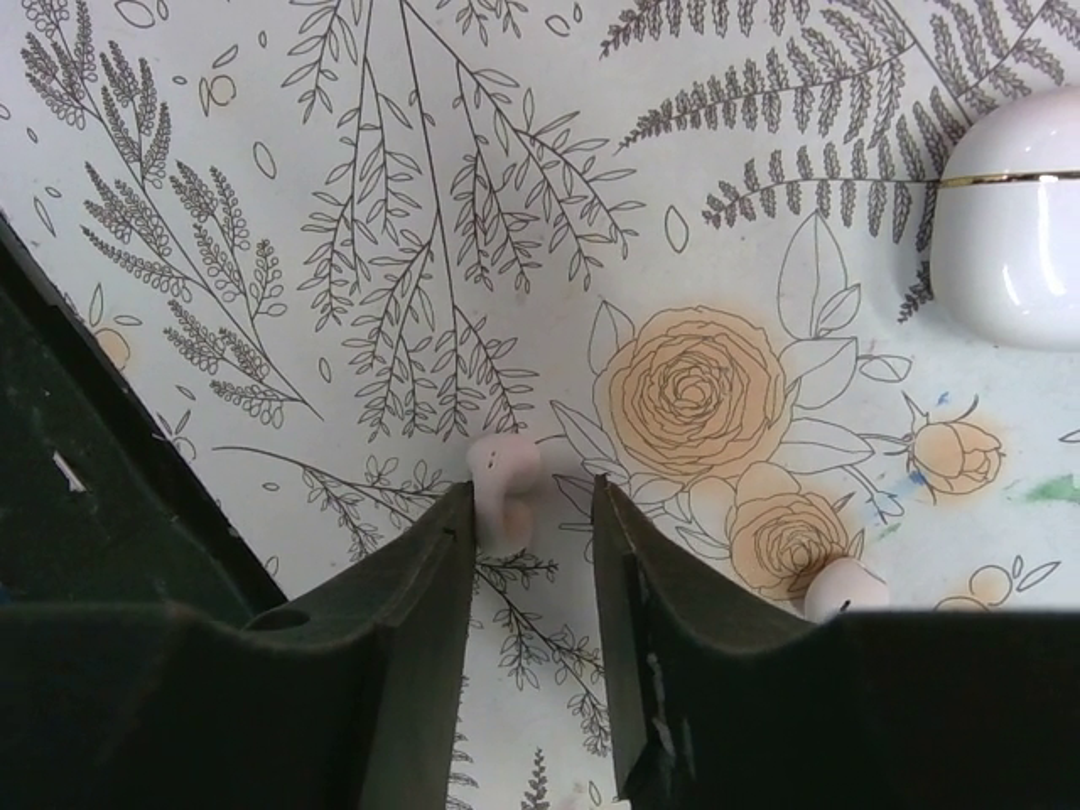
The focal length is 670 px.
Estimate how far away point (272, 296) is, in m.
0.151
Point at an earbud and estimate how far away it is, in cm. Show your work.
Pixel: (503, 463)
Edge pixels: (504, 434), (504, 556)
Apparent size = 556 - 434 = 122 px
Actual size ≈ 2.9 cm
Distance from the camera = focal length * actual size / apparent size = 670 * 2.9 / 122 = 15.9 cm
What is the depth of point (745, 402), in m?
0.144
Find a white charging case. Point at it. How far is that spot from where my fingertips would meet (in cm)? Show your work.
Where the fingertips would meet: pixel (534, 497), depth ≈ 14.9 cm
White charging case: pixel (1006, 218), depth ≈ 11.0 cm
Ahead = object depth - fingertip depth = 11.0 - 14.9 = -3.9 cm
Right of the fingertips ≈ 7.9 cm
Down from the fingertips ≈ -5.2 cm
Straight-line distance = sqrt(ahead^2 + right^2 + down^2) = sqrt((-3.9)^2 + 7.9^2 + (-5.2)^2) = 10.2 cm
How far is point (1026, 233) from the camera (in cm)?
10.9
